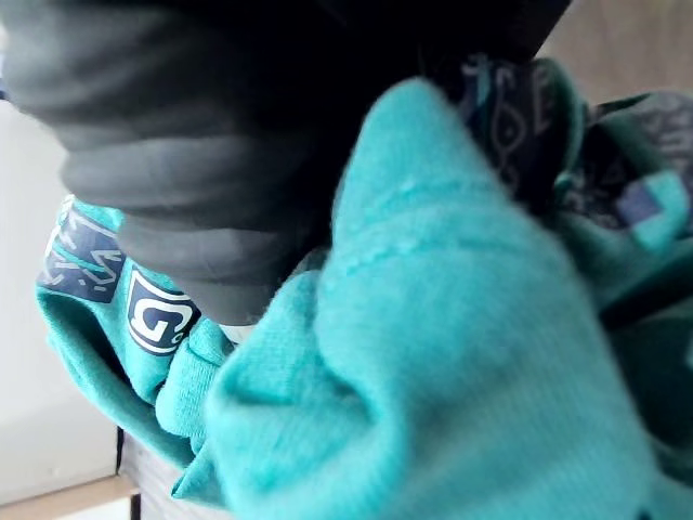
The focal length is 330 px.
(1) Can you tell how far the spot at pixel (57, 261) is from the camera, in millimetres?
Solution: 85 millimetres from the camera.
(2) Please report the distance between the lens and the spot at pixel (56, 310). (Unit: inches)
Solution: It's about 3.7 inches away.
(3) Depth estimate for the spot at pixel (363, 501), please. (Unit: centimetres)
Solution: I'd estimate 3.7 centimetres.
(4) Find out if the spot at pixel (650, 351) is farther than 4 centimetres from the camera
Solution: Yep.
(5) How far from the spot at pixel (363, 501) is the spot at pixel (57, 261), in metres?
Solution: I'd say 0.095 metres.
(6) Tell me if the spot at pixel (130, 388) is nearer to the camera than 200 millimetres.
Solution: Yep.
